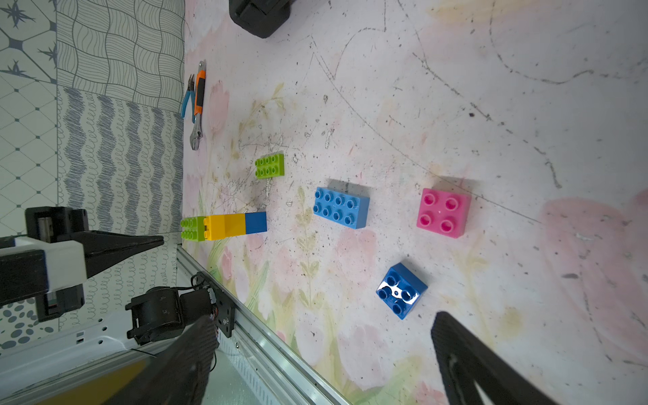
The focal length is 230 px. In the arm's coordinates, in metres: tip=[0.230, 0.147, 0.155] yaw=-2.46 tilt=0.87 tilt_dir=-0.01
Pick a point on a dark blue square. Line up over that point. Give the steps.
Dark blue square: pixel (402, 291)
Spot straight below the gripper: (432, 265)
Offset right in the picture ~ -0.019 m
Offset up in the picture ~ -0.020 m
Picture right, in the arm's axes = (cos(yaw), sin(yaw)) = (cos(-2.46), sin(-2.46)) = (-0.777, -0.630)
Picture up, in the arm's axes = (-sin(yaw), cos(yaw)) = (0.630, -0.777)
Move = offset right * picture right + offset up * picture up = -0.019 * (-0.777, -0.630) + (-0.020) * (0.630, -0.777) = (0.002, 0.028) m
Target = tip + move = (0.230, 0.147) + (0.002, 0.028) = (0.232, 0.175) m
Length of the move = sqrt(0.002**2 + 0.028**2) = 0.028 m
Lined up already (within 0.02 m)? 0.028 >= 0.02, so no
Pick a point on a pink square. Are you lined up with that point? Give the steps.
Pink square: pixel (442, 213)
Spot straight below the gripper: (432, 265)
Offset right in the picture ~ 0.014 m
Offset up in the picture ~ 0.044 m
Picture right, in the arm's axes = (cos(yaw), sin(yaw)) = (cos(-2.46), sin(-2.46)) = (-0.777, -0.630)
Picture up, in the arm's axes = (-sin(yaw), cos(yaw)) = (0.630, -0.777)
Move = offset right * picture right + offset up * picture up = 0.014 * (-0.777, -0.630) + 0.044 * (0.630, -0.777) = (0.017, -0.043) m
Target = tip + move = (0.230, 0.147) + (0.017, -0.043) = (0.247, 0.104) m
Length of the move = sqrt(0.017**2 + (-0.043)**2) = 0.046 m
Lined up (within 0.02 m)? 0.046 >= 0.02, so no
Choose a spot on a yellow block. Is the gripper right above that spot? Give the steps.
Yellow block: pixel (225, 226)
Spot straight below the gripper: (432, 265)
Offset right in the picture ~ -0.250 m
Offset up in the picture ~ 0.022 m
Picture right, in the arm's axes = (cos(yaw), sin(yaw)) = (cos(-2.46), sin(-2.46)) = (-0.777, -0.630)
Picture up, in the arm's axes = (-sin(yaw), cos(yaw)) = (0.630, -0.777)
Move = offset right * picture right + offset up * picture up = -0.250 * (-0.777, -0.630) + 0.022 * (0.630, -0.777) = (0.208, 0.140) m
Target = tip + move = (0.230, 0.147) + (0.208, 0.140) = (0.438, 0.287) m
Length of the move = sqrt(0.208**2 + 0.140**2) = 0.251 m
Lined up (within 0.02 m)? 0.251 >= 0.02, so no
